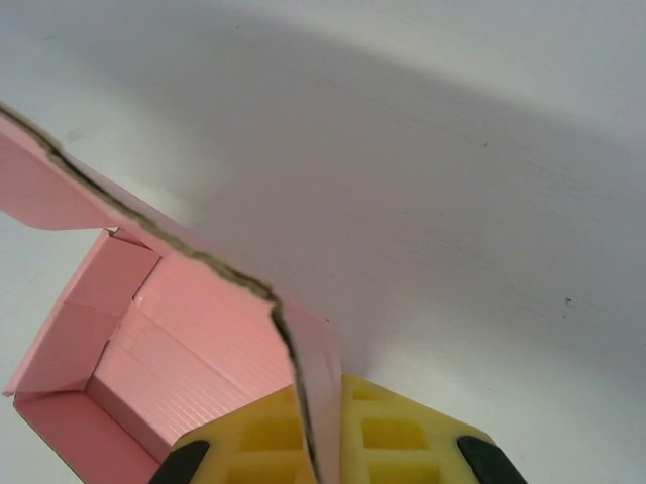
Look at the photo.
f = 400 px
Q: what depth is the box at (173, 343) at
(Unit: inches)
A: About 8.6 in from the camera.
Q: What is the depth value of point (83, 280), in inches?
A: That's 7.8 in.
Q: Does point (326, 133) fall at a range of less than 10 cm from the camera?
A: No
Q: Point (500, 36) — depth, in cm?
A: It's roughly 23.3 cm from the lens.
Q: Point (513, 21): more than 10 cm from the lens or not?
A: Yes
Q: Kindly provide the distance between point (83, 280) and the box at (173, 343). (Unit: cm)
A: Just about 5.6 cm.
